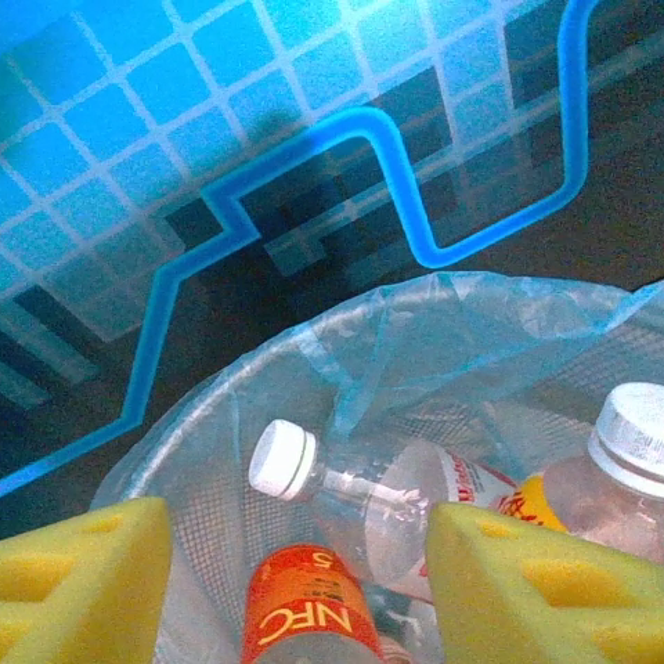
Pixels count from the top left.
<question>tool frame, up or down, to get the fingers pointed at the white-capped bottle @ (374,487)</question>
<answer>down</answer>
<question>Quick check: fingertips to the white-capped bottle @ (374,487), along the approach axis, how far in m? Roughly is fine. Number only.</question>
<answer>0.11</answer>
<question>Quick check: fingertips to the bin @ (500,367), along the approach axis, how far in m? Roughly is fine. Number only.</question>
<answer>0.11</answer>
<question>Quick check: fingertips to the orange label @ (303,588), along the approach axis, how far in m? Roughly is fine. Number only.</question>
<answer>0.09</answer>
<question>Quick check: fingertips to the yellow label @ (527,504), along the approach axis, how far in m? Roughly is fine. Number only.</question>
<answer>0.06</answer>
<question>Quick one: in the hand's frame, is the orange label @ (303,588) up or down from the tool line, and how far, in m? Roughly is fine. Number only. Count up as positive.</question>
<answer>-0.13</answer>
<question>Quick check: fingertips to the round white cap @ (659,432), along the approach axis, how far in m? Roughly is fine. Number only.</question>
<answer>0.05</answer>
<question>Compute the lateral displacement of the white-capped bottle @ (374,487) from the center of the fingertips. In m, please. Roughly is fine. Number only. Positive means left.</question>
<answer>-0.03</answer>
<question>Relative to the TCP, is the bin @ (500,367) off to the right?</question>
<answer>yes</answer>
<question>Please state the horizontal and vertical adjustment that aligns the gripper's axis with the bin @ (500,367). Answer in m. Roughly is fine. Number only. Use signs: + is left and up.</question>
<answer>[-0.08, -0.03]</answer>
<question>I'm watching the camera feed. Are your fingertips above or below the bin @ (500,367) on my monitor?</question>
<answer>below</answer>
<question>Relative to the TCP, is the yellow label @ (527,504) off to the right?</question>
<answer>yes</answer>
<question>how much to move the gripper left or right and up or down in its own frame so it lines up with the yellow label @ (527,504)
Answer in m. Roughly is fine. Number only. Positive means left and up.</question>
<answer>[-0.08, -0.06]</answer>
